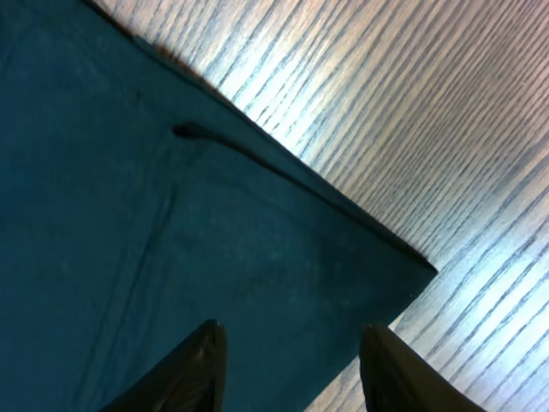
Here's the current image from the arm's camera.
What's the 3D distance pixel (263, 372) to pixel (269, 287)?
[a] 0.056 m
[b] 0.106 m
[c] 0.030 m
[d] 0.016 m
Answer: a
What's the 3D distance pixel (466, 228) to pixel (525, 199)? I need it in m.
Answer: 0.031 m.
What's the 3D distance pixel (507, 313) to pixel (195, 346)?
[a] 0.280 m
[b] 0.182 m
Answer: b
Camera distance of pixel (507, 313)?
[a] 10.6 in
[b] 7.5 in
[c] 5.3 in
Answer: b
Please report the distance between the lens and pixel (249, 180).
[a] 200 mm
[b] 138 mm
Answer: a
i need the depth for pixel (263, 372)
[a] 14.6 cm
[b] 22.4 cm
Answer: b
